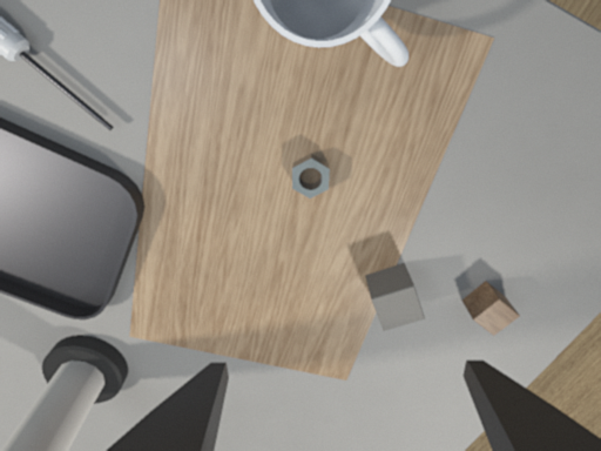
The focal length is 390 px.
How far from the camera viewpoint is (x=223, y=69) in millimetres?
320

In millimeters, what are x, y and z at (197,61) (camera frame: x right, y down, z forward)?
(-83, -132, 318)

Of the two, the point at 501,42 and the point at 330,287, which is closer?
the point at 501,42

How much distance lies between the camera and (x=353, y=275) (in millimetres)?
405

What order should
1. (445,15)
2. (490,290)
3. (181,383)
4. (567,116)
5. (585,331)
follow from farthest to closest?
(585,331) → (181,383) → (490,290) → (567,116) → (445,15)

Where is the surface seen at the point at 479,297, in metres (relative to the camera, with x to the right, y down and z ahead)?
(0.182, 0.073, 0.399)

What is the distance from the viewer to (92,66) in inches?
12.64

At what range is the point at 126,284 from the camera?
1.361 ft

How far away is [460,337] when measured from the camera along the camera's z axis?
1.444ft

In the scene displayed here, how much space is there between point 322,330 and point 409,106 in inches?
9.89

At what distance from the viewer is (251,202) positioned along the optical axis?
0.37 metres

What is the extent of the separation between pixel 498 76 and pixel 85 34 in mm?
333

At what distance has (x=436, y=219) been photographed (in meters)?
0.38

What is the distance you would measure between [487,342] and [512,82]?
27.9cm

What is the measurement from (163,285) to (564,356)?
137.5 centimetres

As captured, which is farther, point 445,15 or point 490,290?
point 490,290

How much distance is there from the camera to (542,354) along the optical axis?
1.474 ft
